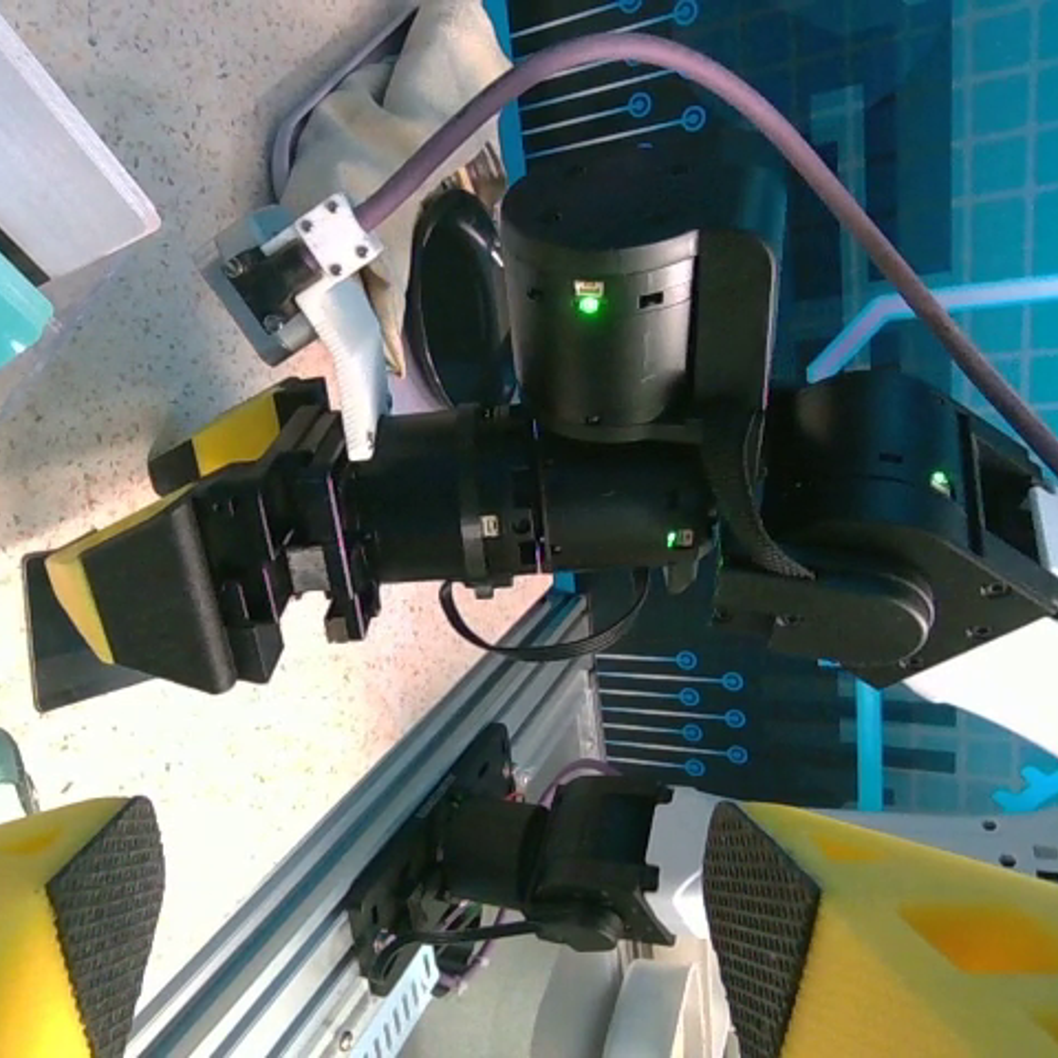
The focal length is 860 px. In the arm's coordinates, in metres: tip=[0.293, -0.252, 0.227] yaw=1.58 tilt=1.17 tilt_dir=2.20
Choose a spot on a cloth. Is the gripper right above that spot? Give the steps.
Cloth: pixel (384, 111)
Going straight down, the gripper lands: left of the picture
Offset right in the picture: about 0.261 m
Offset up in the picture: about 0.271 m
Picture right, in the arm's axes = (cos(yaw), sin(yaw)) = (cos(1.58), sin(1.58)) = (-0.009, 1.000)
Picture up, in the arm's axes = (-sin(yaw), cos(yaw)) = (-1.000, -0.009)
Move = offset right * picture right + offset up * picture up = 0.261 * (-0.009, 1.000) + 0.271 * (-1.000, -0.009) = (-0.273, 0.259) m
Goal = tip + move = (0.293, -0.252) + (-0.273, 0.259) = (0.020, 0.007) m
Length of the move = sqrt((-0.273)^2 + 0.259^2) = 0.376 m
Lined up (within 0.02 m)? 0.376 >= 0.02, so no
